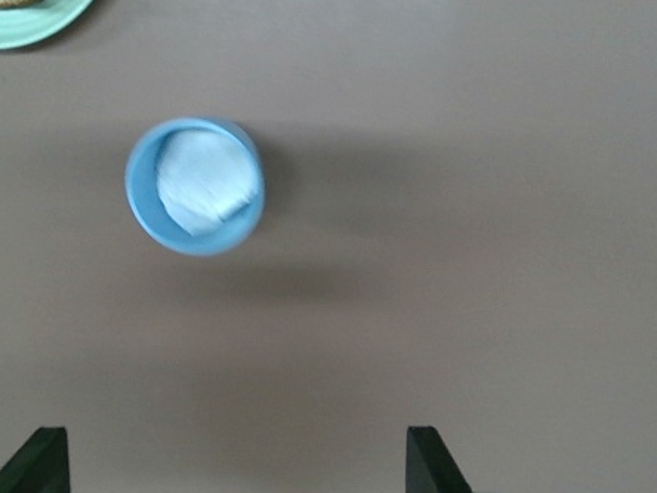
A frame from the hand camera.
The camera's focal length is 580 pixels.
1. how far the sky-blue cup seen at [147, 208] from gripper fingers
22.3 centimetres
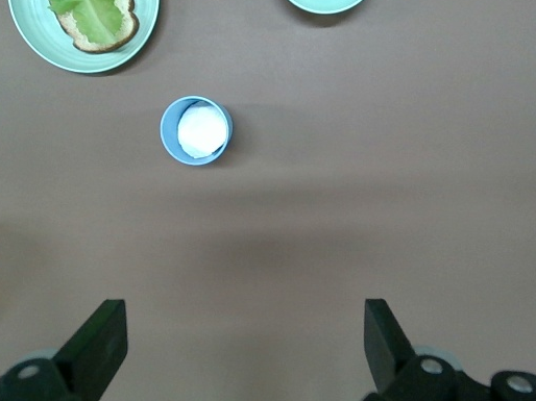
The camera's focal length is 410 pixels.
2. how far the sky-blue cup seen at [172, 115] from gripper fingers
37.2 centimetres
